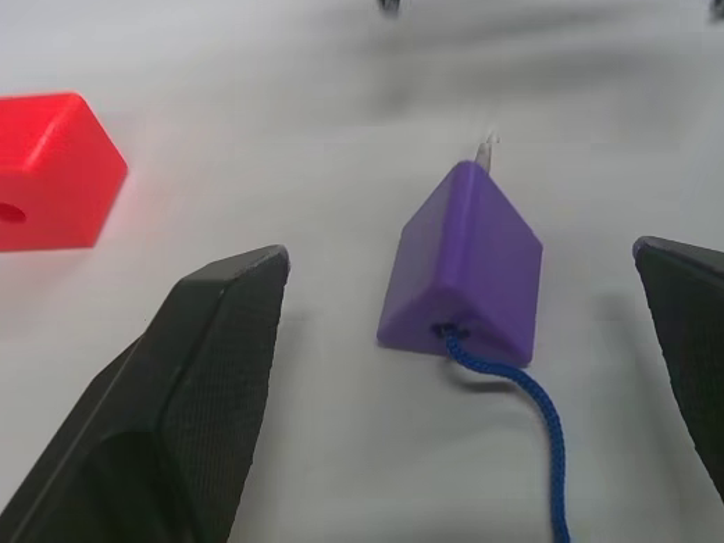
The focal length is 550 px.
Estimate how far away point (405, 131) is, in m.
0.155
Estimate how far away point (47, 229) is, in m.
0.135
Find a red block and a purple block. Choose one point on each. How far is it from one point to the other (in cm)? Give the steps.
Red block: pixel (46, 171), depth ≈ 12.4 cm
Purple block: pixel (470, 257), depth ≈ 9.4 cm
Difference in the image plane ≈ 9.5 cm
Depth difference = 12.4 - 9.4 = 3.0 cm
Distance = √(difference in the image plane² + depth difference²) = √(9.5² + 3.0²) = 10.0 cm
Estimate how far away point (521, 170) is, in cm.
14.1
